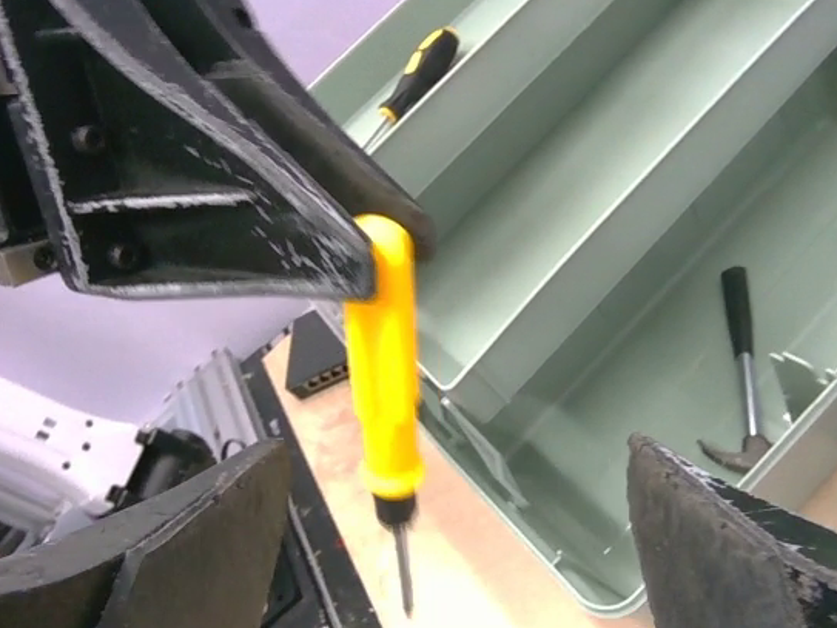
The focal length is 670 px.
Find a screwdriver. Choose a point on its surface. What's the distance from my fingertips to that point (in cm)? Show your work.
Where the fingertips would meet: pixel (454, 456), depth ≈ 14.8 cm
Screwdriver: pixel (375, 320), depth ≈ 16.3 cm
Ahead = object depth − fingertip depth = 16.3 − 14.8 = 1.5 cm
Right of the fingertips ≈ -1.9 cm
Down from the fingertips ≈ -3.0 cm
Total distance = √(ahead² + right² + down²) = √(1.5² + (-1.9)² + (-3.0)²) = 3.9 cm
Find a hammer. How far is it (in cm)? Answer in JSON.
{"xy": [751, 440], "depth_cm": 41.8}
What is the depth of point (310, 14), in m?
0.702
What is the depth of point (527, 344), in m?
0.376
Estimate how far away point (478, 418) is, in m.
0.384
